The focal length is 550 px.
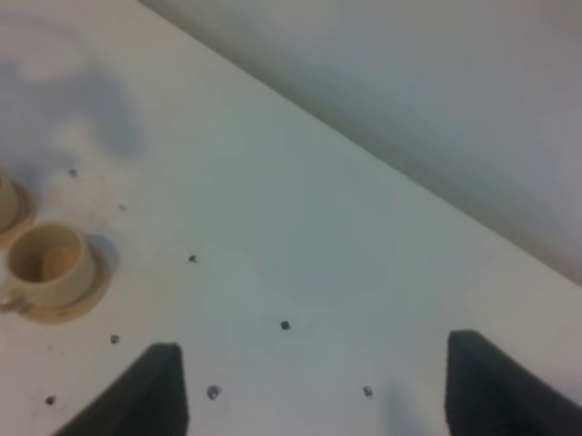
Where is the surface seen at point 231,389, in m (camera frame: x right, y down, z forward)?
(-0.041, 0.119, 0.389)

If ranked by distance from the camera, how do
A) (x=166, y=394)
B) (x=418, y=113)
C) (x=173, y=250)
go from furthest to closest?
(x=418, y=113) → (x=173, y=250) → (x=166, y=394)

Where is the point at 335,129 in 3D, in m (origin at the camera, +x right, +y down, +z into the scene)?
(0.050, -0.099, 0.593)

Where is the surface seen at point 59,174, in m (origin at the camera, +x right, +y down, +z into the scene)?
(-0.198, -0.040, 0.476)

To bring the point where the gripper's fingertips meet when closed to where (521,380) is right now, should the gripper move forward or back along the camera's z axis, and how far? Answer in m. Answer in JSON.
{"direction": "back", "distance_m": 0.027}

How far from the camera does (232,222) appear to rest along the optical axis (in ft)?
1.537

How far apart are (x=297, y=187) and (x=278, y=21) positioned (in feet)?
0.584

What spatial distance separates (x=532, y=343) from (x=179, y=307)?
278mm

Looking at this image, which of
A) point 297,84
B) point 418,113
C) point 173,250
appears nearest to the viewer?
point 173,250

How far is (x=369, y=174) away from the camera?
51.5 cm

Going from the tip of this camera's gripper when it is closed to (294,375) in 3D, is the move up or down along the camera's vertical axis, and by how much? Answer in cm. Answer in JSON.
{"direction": "down", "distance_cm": 8.2}

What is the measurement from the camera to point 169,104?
0.538m

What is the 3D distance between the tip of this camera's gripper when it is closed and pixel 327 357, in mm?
300

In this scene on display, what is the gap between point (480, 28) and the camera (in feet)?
1.405

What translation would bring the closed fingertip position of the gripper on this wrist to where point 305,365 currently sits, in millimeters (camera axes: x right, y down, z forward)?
(7, 76, 285)

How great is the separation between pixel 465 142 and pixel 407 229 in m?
0.097

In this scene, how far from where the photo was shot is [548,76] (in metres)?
0.416

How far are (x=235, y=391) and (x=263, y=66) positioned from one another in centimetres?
36.1

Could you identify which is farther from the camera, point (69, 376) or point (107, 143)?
point (107, 143)

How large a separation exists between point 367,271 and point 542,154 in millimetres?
173

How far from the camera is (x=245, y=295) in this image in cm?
43.2

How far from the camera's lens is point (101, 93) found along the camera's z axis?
0.535m

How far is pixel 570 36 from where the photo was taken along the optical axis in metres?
0.391

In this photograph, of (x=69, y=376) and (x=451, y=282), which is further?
(x=451, y=282)

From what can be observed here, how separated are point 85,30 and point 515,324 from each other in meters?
0.506

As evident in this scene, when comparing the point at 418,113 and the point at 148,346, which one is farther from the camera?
the point at 418,113

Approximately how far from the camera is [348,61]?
1.732 ft
